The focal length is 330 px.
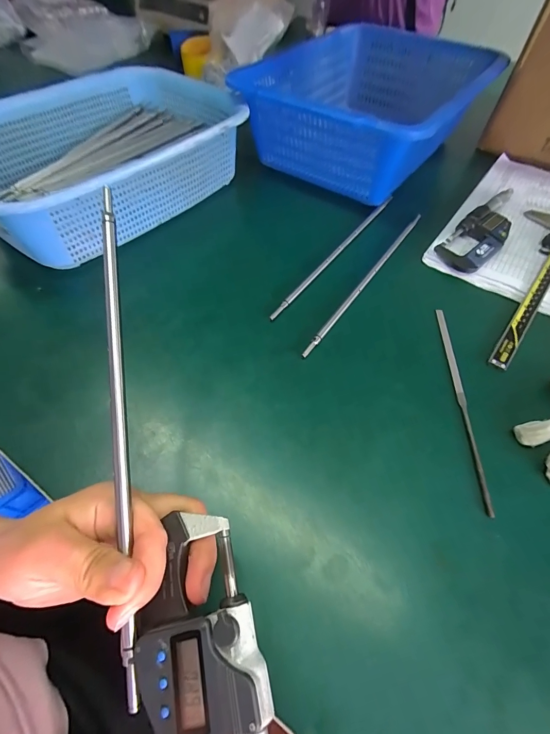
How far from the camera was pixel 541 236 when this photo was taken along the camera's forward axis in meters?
0.41

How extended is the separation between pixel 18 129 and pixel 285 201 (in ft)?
1.10

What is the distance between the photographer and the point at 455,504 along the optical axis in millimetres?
244

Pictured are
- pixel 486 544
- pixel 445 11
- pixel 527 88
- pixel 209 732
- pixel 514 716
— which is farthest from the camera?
pixel 445 11

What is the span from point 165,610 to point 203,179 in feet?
1.46

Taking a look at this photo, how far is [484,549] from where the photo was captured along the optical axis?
0.744 ft

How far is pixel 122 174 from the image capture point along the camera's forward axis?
32.4 centimetres

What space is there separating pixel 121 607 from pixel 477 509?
0.762 ft

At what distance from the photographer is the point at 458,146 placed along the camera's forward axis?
550mm

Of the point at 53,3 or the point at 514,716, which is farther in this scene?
the point at 53,3

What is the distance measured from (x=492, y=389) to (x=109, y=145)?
0.54 m

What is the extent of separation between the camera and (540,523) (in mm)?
235

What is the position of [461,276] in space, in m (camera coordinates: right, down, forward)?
(0.208, -0.102, 0.375)

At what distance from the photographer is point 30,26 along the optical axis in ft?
2.13

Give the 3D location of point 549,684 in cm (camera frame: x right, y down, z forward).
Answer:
(15.5, 17.9, 18.9)

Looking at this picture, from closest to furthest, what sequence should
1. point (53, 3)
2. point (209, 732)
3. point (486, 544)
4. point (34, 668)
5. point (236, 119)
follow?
point (209, 732)
point (486, 544)
point (34, 668)
point (236, 119)
point (53, 3)

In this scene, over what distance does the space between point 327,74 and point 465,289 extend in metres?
0.44

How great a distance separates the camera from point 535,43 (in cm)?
42.1

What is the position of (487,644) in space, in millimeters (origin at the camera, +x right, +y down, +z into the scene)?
(127, 166, 200)

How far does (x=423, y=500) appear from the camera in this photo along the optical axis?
24.9 centimetres

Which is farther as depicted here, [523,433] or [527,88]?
[527,88]

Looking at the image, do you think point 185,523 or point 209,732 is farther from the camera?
point 185,523

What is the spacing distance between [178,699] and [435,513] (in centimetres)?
19.1
